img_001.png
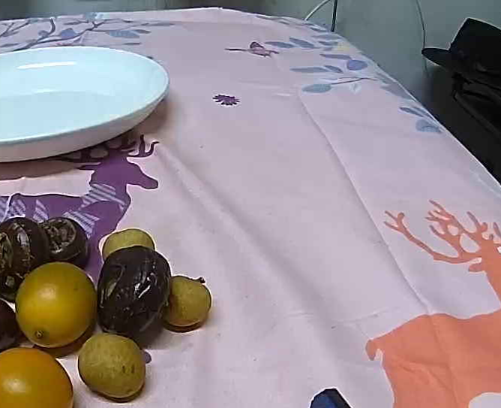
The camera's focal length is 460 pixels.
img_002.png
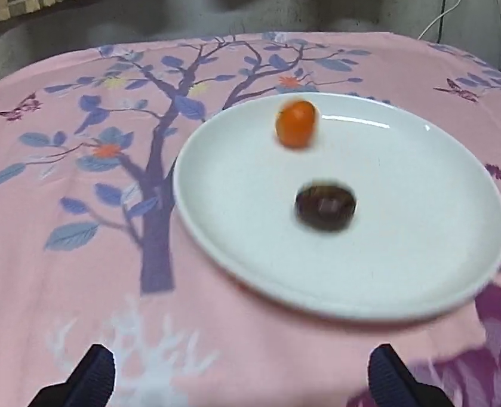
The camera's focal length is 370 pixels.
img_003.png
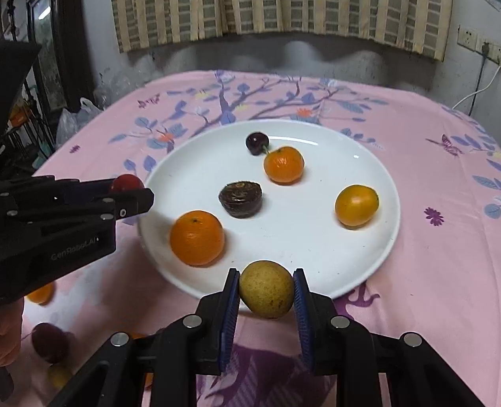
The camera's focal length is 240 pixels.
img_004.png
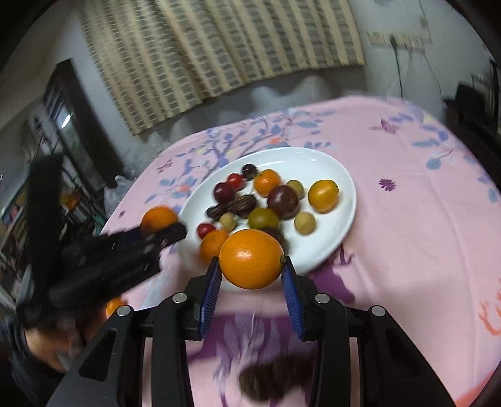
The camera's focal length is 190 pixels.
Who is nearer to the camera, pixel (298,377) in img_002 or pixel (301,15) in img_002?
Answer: pixel (298,377) in img_002
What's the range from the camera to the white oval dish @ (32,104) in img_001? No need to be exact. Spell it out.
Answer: four hundred seven millimetres
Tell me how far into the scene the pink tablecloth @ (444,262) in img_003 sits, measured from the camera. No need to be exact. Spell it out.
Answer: one hundred seventy-six millimetres
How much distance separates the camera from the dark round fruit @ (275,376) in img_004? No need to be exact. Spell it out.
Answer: one hundred twenty-five millimetres
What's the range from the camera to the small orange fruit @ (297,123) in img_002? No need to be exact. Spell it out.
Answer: three hundred eleven millimetres
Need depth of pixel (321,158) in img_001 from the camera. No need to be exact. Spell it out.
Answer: three hundred seventy-six millimetres
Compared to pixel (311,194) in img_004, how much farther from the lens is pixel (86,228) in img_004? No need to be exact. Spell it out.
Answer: one thousand seven hundred seventy-nine millimetres
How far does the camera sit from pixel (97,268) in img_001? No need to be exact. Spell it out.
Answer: two hundred forty-one millimetres
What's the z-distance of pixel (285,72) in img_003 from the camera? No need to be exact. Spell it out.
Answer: eight hundred ninety-eight millimetres
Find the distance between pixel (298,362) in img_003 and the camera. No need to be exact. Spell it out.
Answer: one hundred forty-three millimetres
